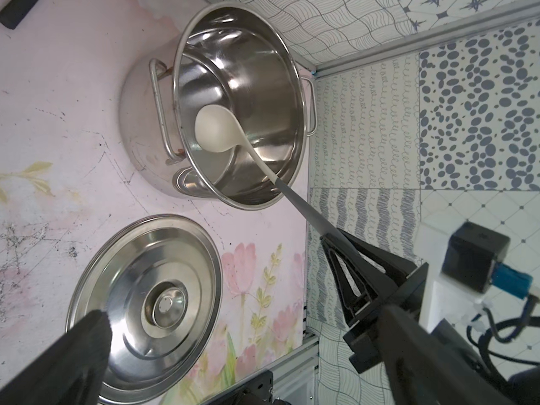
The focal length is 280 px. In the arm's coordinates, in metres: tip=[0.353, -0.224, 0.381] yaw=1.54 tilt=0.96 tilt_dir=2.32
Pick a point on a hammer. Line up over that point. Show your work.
Hammer: at (13, 12)
Where the gripper would land: (34, 240)
Error right in the picture: about -0.046 m
Error up in the picture: about 0.249 m
Picture right, in the arm's axes = (cos(yaw), sin(yaw)) = (cos(1.54), sin(1.54)) = (0.031, 1.000)
Picture up, in the arm's axes = (-sin(yaw), cos(yaw)) = (-1.000, 0.031)
Move = error right * picture right + error up * picture up = -0.046 * (0.031, 1.000) + 0.249 * (-1.000, 0.031) = (-0.250, -0.038) m
Target = tip + move = (0.353, -0.224) + (-0.250, -0.038) = (0.103, -0.262) m
Length of the move = sqrt((-0.250)^2 + (-0.038)^2) = 0.253 m
Lined up already (within 0.02 m)? 0.253 >= 0.02, so no
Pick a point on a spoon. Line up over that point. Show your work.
Spoon: at (220, 133)
Where the gripper would land: (34, 240)
Error right in the picture: about 0.199 m
Error up in the picture: about 0.140 m
Picture right, in the arm's axes = (cos(yaw), sin(yaw)) = (cos(1.54), sin(1.54)) = (0.031, 1.000)
Picture up, in the arm's axes = (-sin(yaw), cos(yaw)) = (-1.000, 0.031)
Move = error right * picture right + error up * picture up = 0.199 * (0.031, 1.000) + 0.140 * (-1.000, 0.031) = (-0.134, 0.203) m
Target = tip + move = (0.353, -0.224) + (-0.134, 0.203) = (0.219, -0.021) m
Length of the move = sqrt((-0.134)^2 + 0.203^2) = 0.243 m
Lined up already (within 0.02 m)? 0.243 >= 0.02, so no
